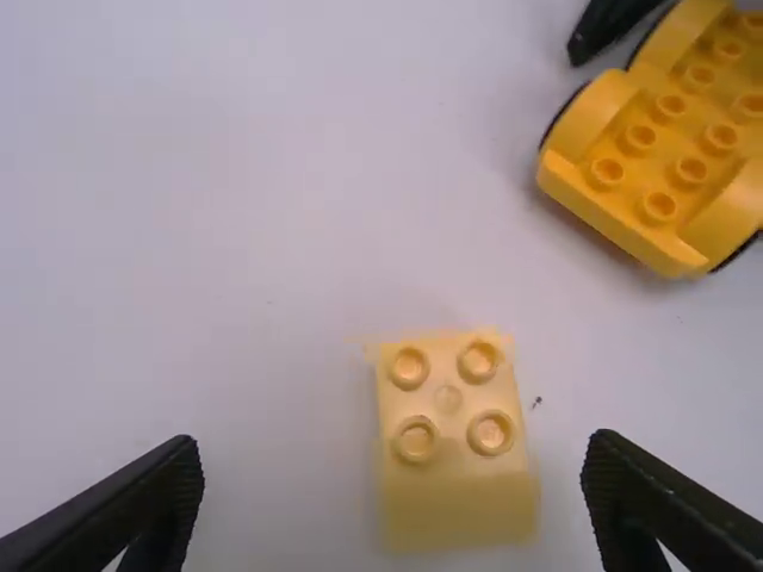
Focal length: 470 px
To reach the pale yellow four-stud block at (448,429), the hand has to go right.
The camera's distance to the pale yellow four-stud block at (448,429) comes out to 103 mm.
